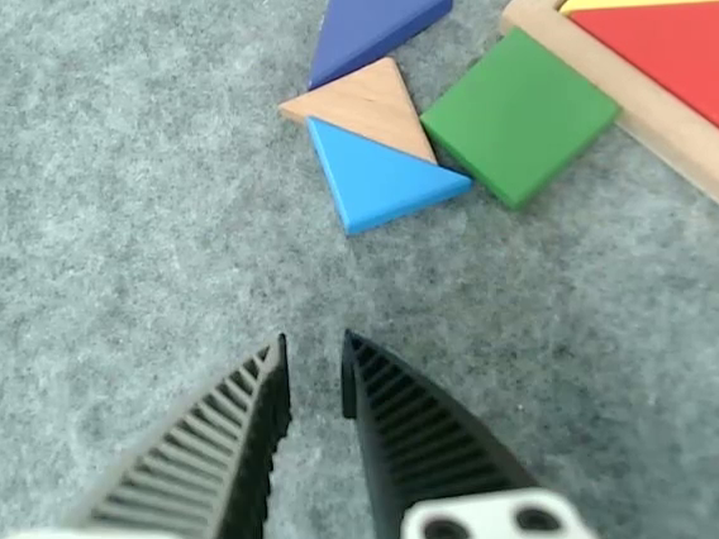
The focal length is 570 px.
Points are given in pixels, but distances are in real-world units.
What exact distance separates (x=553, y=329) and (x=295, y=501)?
77mm

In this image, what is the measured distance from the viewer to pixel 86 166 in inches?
6.66

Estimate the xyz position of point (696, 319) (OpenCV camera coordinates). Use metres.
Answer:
(0.079, 0.012, 0.140)

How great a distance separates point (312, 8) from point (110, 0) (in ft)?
0.223

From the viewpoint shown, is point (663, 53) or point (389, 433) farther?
point (663, 53)

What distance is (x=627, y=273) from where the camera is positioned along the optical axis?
0.143 metres

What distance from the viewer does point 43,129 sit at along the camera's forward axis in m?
0.174

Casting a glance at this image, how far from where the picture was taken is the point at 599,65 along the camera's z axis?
0.479 feet

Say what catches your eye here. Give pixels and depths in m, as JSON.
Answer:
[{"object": "blue triangle", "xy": [375, 179], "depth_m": 0.148}, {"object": "purple triangle", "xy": [375, 10], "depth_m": 0.159}, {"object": "wood-coloured triangle", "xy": [362, 105], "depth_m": 0.154}, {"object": "green square", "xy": [514, 118], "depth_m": 0.145}]

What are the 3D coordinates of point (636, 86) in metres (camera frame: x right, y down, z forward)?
(0.068, -0.045, 0.145)

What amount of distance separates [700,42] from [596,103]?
0.029 m

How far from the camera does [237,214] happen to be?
0.159 meters

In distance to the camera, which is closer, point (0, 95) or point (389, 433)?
point (389, 433)

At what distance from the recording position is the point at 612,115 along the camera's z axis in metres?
0.144

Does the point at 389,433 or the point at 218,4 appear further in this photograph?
the point at 218,4

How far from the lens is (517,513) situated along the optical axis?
0.247 ft

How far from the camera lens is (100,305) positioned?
6.26 inches

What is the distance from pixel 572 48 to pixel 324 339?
0.319ft
